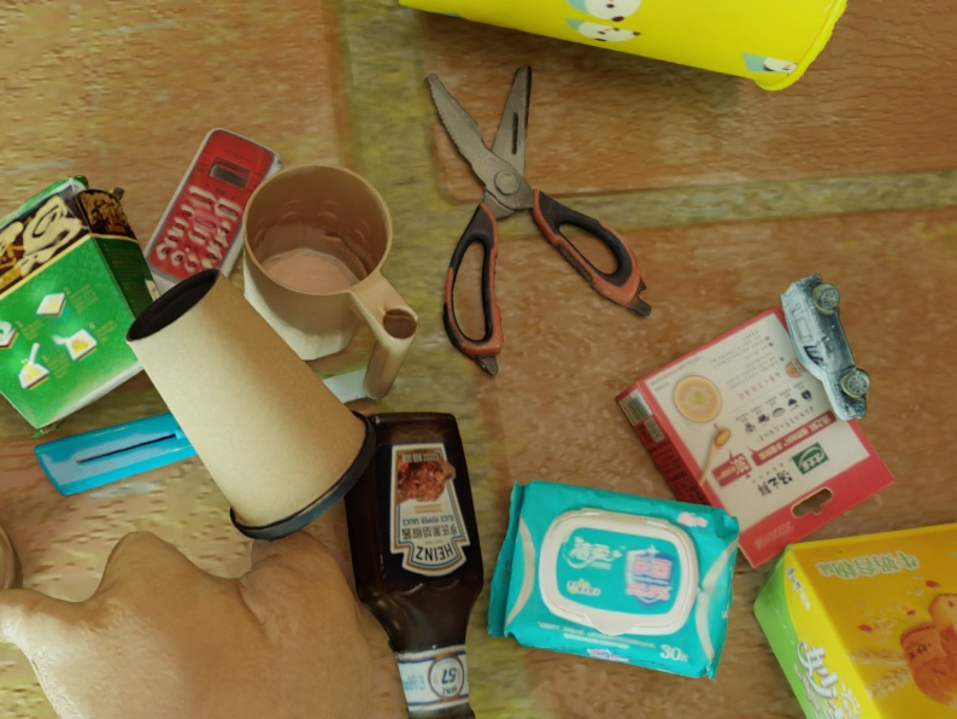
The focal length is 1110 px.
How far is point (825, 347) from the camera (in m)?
0.648
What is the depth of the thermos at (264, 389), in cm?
59.0
